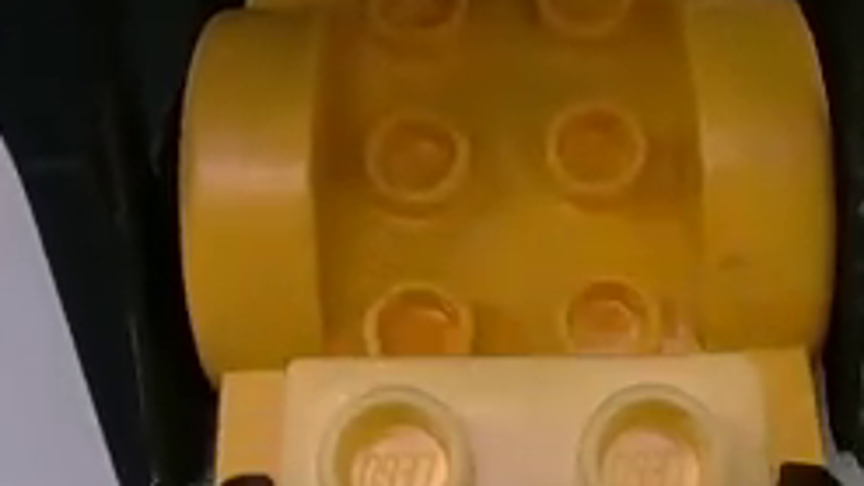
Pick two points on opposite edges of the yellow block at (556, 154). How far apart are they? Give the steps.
Actual span ≈ 5.4 cm
Edges: (183, 173), (826, 142)
Span in the image = sqrt((826 - 183)^2 + (173 - 142)^2) = 644 px
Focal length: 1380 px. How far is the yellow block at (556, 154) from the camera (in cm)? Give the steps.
Depth = focal length * actual span / span in the image = 1380 * 5.4 / 644 = 11.6 cm
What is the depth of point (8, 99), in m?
0.113
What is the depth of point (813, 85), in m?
0.118
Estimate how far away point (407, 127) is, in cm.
12.2
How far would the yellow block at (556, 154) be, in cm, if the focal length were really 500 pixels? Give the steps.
Depth = focal length * actual span / span in the image = 500 * 5.4 / 644 = 4.2 cm
